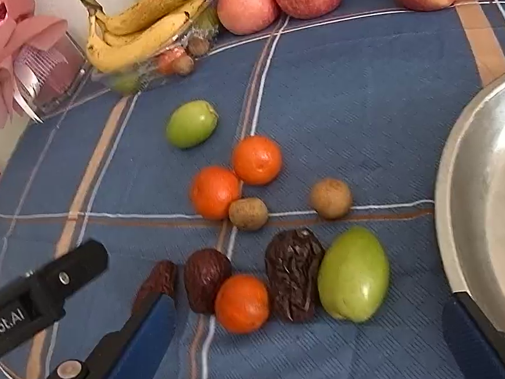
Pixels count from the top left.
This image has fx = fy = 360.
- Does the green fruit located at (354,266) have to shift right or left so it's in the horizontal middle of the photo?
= left
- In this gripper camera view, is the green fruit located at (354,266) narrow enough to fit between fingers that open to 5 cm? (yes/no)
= Yes
